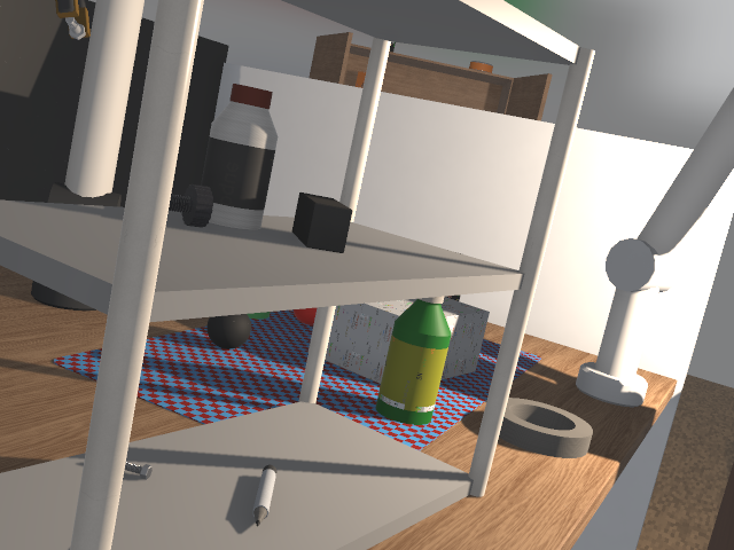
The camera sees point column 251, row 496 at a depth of 24 in.
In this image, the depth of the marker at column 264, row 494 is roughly 23 in.
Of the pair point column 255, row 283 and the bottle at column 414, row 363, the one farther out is the bottle at column 414, row 363.
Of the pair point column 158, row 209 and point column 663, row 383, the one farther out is point column 663, row 383.
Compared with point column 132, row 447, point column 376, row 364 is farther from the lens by 14 in.
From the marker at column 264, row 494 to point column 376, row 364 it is 17 in.
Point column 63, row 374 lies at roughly 32 in from the camera.
